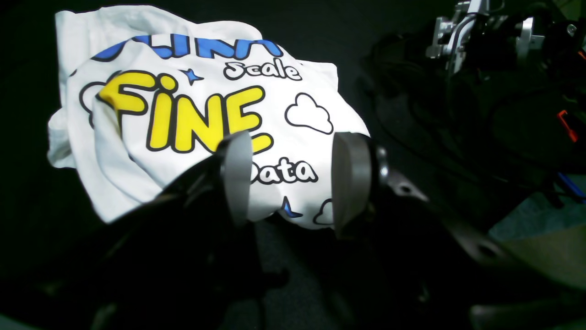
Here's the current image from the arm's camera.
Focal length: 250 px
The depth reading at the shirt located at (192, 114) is 9 inches.
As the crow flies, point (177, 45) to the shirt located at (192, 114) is 3 inches.
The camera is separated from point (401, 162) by 12 inches.
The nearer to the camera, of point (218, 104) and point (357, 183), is point (357, 183).
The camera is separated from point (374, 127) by 13 inches.
